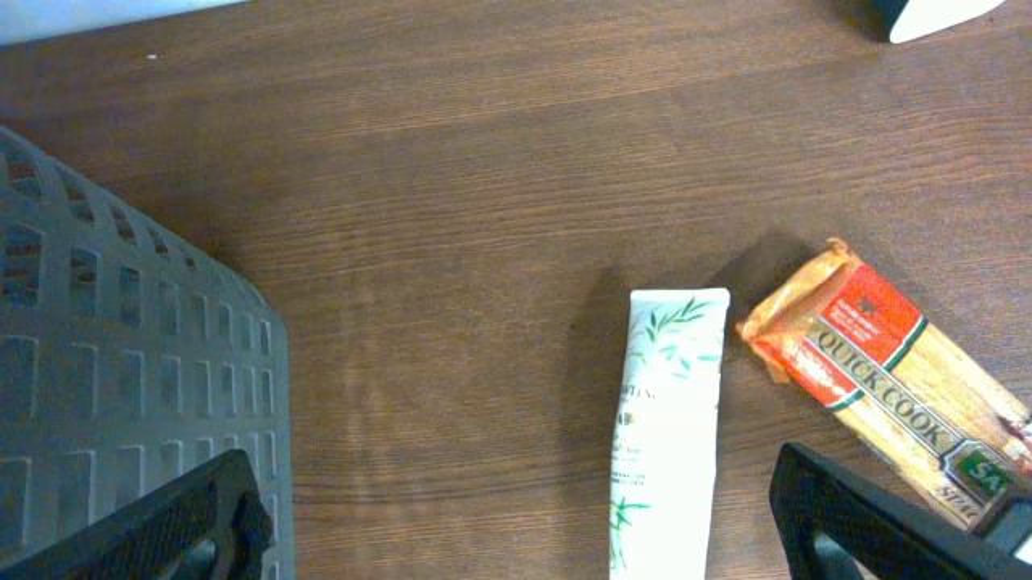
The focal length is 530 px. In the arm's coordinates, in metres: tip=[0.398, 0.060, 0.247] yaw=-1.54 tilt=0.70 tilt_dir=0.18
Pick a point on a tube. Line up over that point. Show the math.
Tube: pixel (665, 437)
Spot straight below the gripper: (562, 434)
Error right in the image: about 0.060 m
Error up in the image: about 0.000 m
Image right, in the arm's axes = (cos(yaw), sin(yaw)) = (cos(-1.54), sin(-1.54)) = (0.031, -1.000)
Image up, in the arm's axes = (-sin(yaw), cos(yaw)) = (1.000, 0.031)
Move = error right * image right + error up * image up = 0.060 * (0.031, -1.000) + 0.000 * (1.000, 0.031) = (0.002, -0.060) m
Goal = tip + move = (0.398, 0.060) + (0.002, -0.060) = (0.400, 0.000) m
Length of the move = sqrt(0.002^2 + (-0.060)^2) = 0.060 m
Lined up to begin with (within 0.02 m)? 0.060 >= 0.02, so no
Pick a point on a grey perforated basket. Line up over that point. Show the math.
Grey perforated basket: pixel (145, 381)
Spot straight below the gripper: (562, 434)
Error right in the image: about -0.164 m
Error up in the image: about 0.022 m
Image right, in the arm's axes = (cos(yaw), sin(yaw)) = (cos(-1.54), sin(-1.54)) = (0.031, -1.000)
Image up, in the arm's axes = (-sin(yaw), cos(yaw)) = (1.000, 0.031)
Move = error right * image right + error up * image up = -0.164 * (0.031, -1.000) + 0.022 * (1.000, 0.031) = (0.017, 0.165) m
Goal = tip + move = (0.398, 0.060) + (0.017, 0.165) = (0.415, 0.225) m
Length of the move = sqrt(0.017^2 + 0.165^2) = 0.166 m
Lined up to begin with (within 0.02 m)? 0.166 >= 0.02, so no
